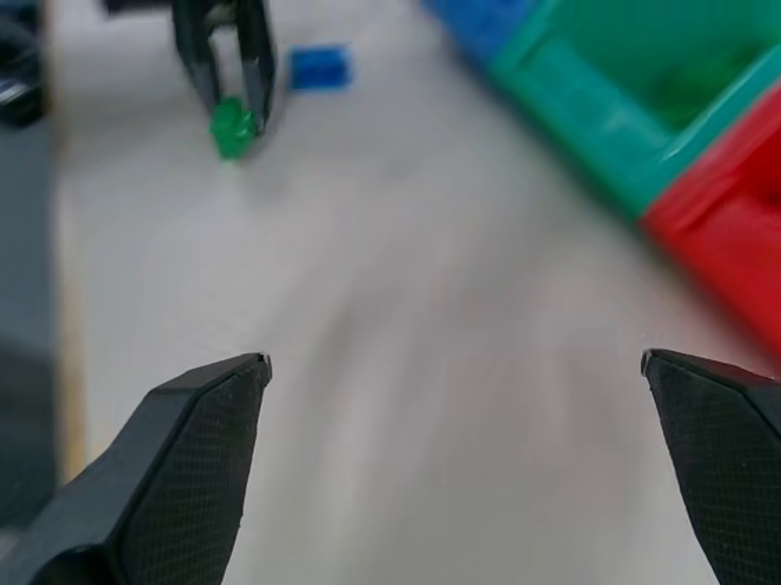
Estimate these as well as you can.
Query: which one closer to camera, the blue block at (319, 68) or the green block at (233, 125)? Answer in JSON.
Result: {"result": "green block"}
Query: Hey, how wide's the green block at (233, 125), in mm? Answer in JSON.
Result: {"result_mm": 22}
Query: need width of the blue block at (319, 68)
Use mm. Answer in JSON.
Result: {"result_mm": 31}
